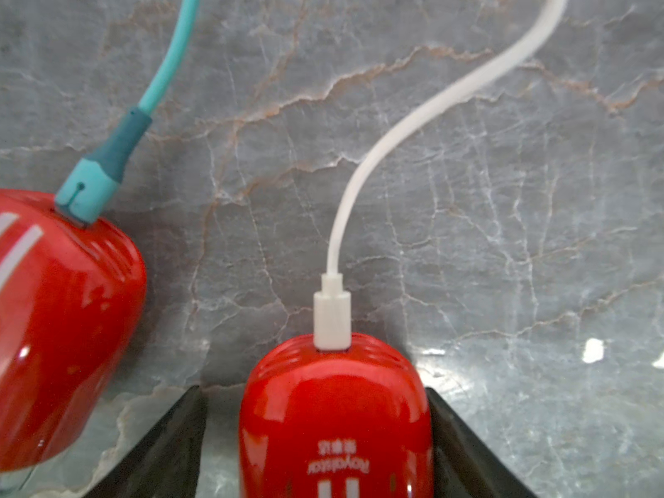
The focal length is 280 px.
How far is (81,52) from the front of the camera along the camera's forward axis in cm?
7.4

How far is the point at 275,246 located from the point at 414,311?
50 millimetres

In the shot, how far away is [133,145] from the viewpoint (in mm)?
72

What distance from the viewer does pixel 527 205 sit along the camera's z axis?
0.10m

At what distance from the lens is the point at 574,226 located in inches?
3.90

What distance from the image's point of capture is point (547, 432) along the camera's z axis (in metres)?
0.11

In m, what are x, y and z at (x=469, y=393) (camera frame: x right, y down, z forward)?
(0.048, 0.047, 0.102)

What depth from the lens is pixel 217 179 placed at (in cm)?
8.3

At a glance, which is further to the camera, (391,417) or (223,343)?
(223,343)

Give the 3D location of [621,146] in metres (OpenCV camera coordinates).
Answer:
(0.094, -0.031, 0.098)

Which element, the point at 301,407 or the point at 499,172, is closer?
the point at 301,407

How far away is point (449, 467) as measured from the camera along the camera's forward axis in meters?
0.08

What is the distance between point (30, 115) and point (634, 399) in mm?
219

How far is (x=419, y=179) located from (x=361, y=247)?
27mm

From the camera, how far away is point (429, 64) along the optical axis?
0.286ft

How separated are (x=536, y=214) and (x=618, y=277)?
37 mm

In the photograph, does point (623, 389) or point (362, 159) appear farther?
point (623, 389)
